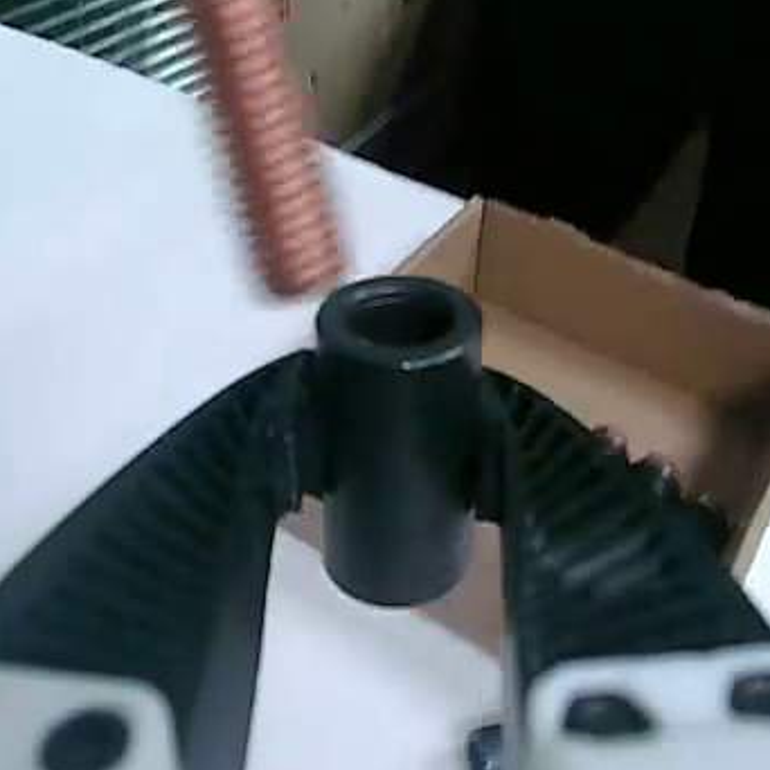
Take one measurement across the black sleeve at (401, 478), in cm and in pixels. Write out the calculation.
Physical size ≈ 4.4 cm
Edges: (401, 278), (401, 606)
Apparent size = 606 − 278 = 328 px
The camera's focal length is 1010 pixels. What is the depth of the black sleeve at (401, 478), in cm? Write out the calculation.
Distance from the camera = focal length × physical size ÷ apparent size = 1010 × 4.4 ÷ 328 = 13.5 cm
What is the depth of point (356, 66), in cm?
129.7
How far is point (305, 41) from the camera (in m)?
1.179
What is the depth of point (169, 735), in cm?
7.4
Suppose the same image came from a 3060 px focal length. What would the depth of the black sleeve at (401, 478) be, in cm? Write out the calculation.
Distance from the camera = focal length × physical size ÷ apparent size = 3060 × 4.4 ÷ 328 = 41.0 cm
